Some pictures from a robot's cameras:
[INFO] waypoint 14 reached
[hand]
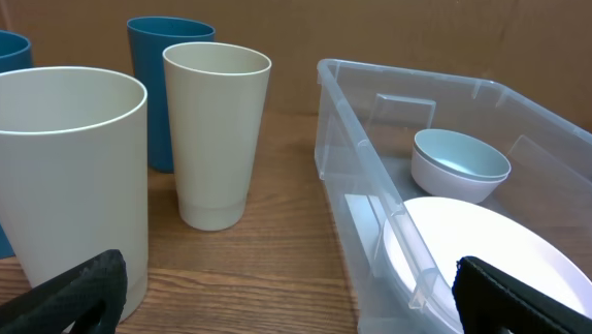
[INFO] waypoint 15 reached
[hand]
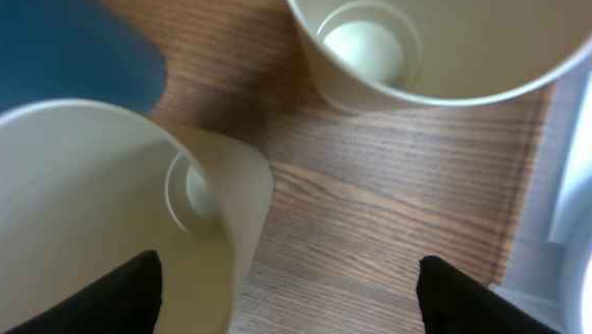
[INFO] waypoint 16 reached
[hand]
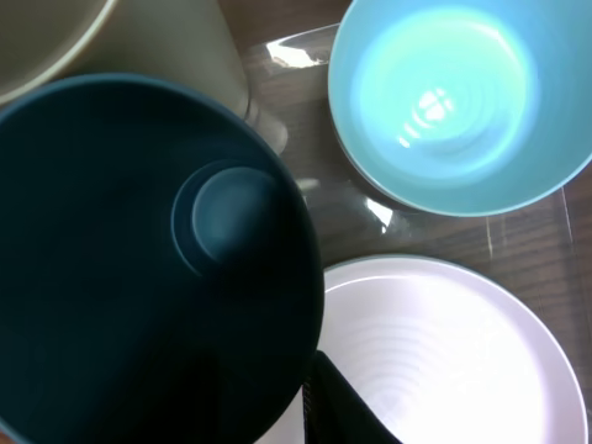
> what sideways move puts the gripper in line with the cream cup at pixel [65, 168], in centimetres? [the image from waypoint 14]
left by 10.5 centimeters
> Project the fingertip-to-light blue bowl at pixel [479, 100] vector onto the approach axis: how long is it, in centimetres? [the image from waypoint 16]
14.8 centimeters
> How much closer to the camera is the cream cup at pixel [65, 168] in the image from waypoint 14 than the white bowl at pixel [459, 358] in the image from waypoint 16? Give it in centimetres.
7.3 centimeters
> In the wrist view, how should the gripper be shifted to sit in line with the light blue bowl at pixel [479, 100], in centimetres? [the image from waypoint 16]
right by 11.5 centimeters; up by 3.8 centimeters
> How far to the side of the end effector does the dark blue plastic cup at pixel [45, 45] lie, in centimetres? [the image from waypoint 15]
left by 9.9 centimeters
